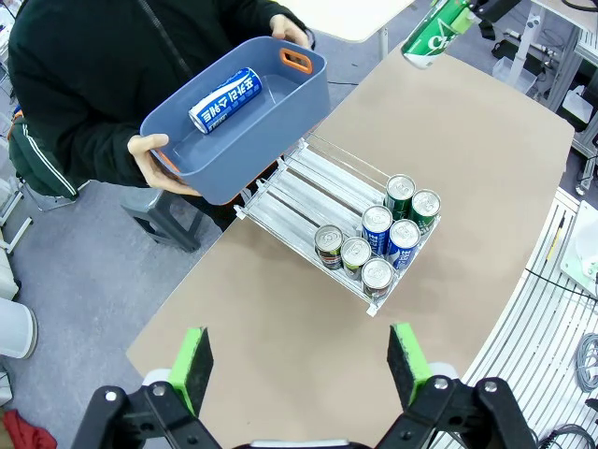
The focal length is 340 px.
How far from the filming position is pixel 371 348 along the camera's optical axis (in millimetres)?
607

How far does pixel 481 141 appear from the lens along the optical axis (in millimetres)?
730

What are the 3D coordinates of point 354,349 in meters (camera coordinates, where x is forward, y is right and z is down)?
(0.612, 0.105, 0.235)

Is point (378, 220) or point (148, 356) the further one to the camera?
point (148, 356)

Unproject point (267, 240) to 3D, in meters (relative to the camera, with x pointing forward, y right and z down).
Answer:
(0.729, -0.071, 0.030)

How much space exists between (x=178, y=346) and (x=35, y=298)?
198.2cm

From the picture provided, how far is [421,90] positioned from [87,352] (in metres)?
2.09

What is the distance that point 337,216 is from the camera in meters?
0.72

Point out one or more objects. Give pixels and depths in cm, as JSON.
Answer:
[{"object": "tan table", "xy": [280, 317], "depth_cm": 66.1}]

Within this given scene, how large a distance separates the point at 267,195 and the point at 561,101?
1792 mm

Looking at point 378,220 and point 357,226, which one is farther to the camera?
point 357,226

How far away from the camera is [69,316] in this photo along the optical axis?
5.634ft

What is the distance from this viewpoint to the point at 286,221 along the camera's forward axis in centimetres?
73.4

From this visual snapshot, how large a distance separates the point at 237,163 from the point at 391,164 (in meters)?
0.40

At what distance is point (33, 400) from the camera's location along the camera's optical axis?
1.51m

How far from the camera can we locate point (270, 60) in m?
0.58

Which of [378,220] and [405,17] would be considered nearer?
[378,220]

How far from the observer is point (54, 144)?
513 millimetres
